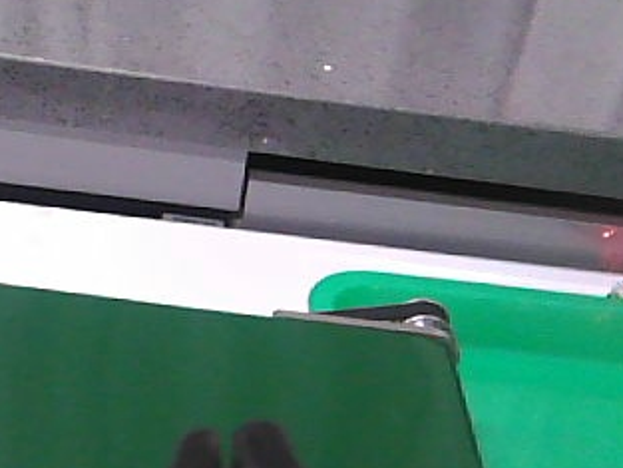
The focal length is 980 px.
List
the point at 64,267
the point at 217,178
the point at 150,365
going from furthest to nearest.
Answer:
the point at 217,178, the point at 64,267, the point at 150,365

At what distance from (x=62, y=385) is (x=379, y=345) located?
0.431ft

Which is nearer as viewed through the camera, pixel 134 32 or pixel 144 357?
pixel 144 357

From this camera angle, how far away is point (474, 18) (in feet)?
2.45

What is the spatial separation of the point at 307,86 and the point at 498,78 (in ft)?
0.45

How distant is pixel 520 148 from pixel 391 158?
2.94 inches

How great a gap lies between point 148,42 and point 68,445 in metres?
0.33

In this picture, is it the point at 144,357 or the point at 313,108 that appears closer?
the point at 144,357

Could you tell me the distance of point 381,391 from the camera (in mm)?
384

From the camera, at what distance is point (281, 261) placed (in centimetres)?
59.0

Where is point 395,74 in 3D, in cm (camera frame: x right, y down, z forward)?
(5.2, -9.9, 61.7)

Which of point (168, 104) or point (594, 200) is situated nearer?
point (168, 104)

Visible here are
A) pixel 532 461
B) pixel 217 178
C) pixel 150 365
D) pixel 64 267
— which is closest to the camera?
pixel 150 365

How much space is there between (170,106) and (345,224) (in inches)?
5.39

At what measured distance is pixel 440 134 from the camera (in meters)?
0.58

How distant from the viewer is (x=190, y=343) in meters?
0.39

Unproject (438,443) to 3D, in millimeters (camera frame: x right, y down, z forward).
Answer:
(46, 77, 365)

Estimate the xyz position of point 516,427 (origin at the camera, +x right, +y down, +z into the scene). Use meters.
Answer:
(0.100, 0.095, 0.494)

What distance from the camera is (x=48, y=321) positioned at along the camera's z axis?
0.38 metres

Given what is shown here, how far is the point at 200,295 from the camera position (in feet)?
1.79

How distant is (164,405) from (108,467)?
0.04 meters

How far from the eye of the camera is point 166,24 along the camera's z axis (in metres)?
0.63

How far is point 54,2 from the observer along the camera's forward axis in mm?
631
